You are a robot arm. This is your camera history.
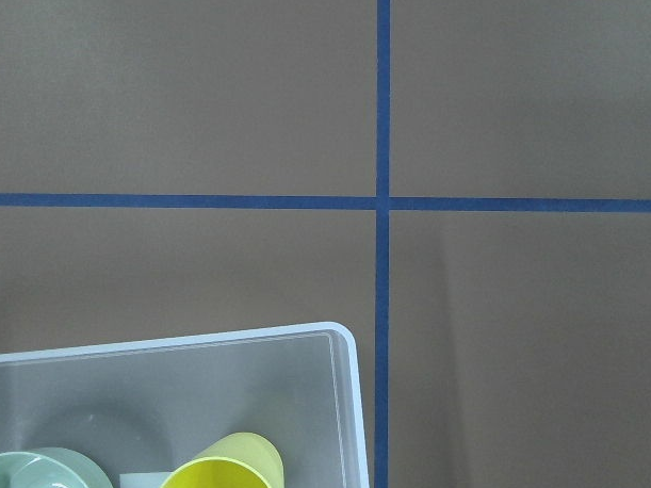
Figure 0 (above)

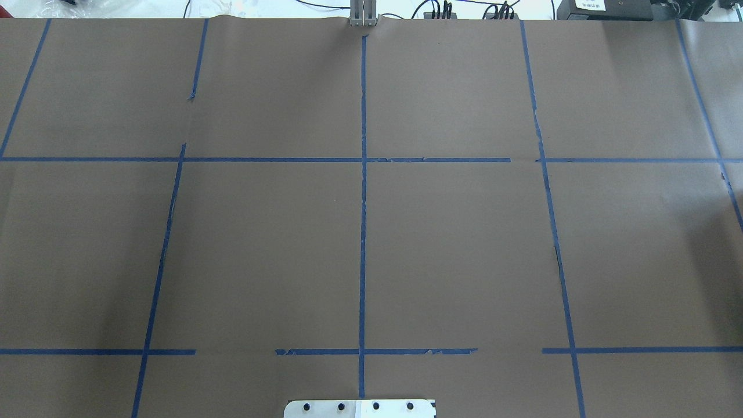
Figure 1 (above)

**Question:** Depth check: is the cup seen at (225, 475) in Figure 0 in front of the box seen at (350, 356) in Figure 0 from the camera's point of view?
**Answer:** nope

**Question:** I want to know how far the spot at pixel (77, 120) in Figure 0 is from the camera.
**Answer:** approximately 38.6 centimeters

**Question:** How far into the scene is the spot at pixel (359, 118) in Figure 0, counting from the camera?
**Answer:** approximately 38.0 centimeters

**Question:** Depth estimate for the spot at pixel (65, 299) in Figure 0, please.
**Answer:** approximately 37.6 centimeters

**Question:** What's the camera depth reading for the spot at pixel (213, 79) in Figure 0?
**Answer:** approximately 38.5 centimeters

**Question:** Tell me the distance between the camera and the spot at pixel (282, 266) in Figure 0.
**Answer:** approximately 37.3 centimeters

